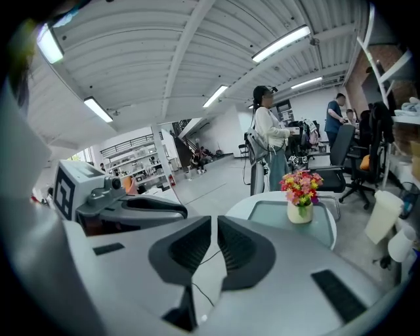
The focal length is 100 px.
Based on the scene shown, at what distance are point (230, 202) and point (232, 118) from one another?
397.9 centimetres

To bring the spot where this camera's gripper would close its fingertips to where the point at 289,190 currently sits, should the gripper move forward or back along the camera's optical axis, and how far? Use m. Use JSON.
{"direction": "forward", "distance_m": 0.158}

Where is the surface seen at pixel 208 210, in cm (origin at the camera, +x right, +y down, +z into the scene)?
(-8.5, 79.9, 172.8)

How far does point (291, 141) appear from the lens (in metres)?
1.695

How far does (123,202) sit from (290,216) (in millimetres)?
504

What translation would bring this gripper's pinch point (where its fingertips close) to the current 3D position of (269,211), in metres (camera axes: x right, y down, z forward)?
(0.279, 0.160, 0.312)

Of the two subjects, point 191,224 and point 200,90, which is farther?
point 200,90

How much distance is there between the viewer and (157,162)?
10.567 ft

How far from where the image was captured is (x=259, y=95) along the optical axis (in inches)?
35.48

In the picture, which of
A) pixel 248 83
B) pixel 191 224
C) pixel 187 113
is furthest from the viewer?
pixel 187 113

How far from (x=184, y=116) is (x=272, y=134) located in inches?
152.59

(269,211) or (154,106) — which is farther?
(154,106)

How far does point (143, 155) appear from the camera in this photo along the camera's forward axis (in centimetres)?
287.1

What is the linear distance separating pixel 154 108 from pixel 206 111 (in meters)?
2.331

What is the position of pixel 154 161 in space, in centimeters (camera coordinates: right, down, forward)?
(-205.3, -17.6, 318.6)

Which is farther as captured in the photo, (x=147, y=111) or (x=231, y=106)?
(x=231, y=106)

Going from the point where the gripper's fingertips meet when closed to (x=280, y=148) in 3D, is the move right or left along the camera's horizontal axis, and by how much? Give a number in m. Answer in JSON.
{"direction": "right", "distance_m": 0.750}

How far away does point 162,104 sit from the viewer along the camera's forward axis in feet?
8.685

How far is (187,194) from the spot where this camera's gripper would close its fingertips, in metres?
2.610

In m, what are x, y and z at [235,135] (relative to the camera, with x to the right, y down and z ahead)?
(1.075, -1.482, 4.618)

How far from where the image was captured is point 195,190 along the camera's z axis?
8.786 ft

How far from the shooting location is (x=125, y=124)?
9.016ft

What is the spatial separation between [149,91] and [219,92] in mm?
1847

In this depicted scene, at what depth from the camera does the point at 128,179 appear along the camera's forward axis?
236.3cm

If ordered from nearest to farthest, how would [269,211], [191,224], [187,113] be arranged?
[191,224] < [269,211] < [187,113]

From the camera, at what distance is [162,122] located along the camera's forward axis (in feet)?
11.241

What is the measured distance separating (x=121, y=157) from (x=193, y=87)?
3.183 metres
